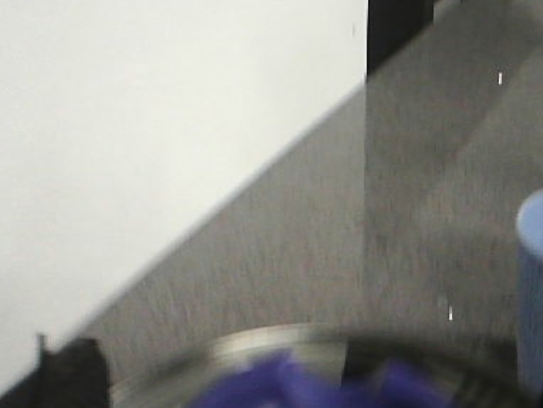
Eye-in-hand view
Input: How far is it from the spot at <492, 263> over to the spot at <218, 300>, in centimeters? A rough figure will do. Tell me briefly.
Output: Between the spot at <492, 263> and the spot at <218, 300>, the distance is 20 cm.
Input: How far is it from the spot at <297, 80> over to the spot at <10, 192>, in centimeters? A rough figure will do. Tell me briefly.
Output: Between the spot at <297, 80> and the spot at <10, 192>, the distance is 33 cm.
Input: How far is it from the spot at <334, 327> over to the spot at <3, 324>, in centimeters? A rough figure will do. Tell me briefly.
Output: Between the spot at <334, 327> and the spot at <3, 324>, the distance is 19 cm.
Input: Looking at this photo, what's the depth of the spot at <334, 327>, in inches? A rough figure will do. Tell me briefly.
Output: The camera is separated from the spot at <334, 327> by 18 in.
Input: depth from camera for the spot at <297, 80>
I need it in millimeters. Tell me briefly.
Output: The camera sees the spot at <297, 80> at a depth of 656 mm.
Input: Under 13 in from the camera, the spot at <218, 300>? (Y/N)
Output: N
